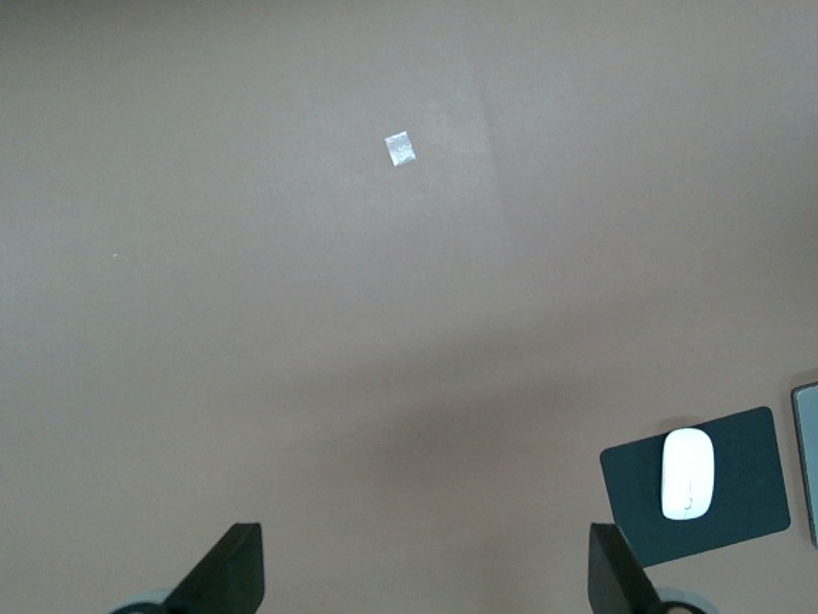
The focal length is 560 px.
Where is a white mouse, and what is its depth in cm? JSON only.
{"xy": [687, 493], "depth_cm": 63.7}
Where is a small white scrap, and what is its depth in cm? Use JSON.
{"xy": [401, 150], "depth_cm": 57.5}
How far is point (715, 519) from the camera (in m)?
0.66
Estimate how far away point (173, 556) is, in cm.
65.2
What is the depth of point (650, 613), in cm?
10.9
